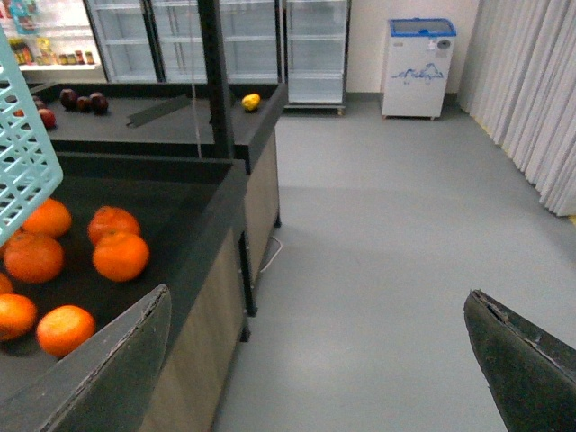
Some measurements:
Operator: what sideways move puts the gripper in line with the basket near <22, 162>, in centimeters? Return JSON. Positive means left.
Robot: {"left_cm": 28.7}
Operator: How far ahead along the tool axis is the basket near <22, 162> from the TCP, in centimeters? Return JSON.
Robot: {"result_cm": 27.5}
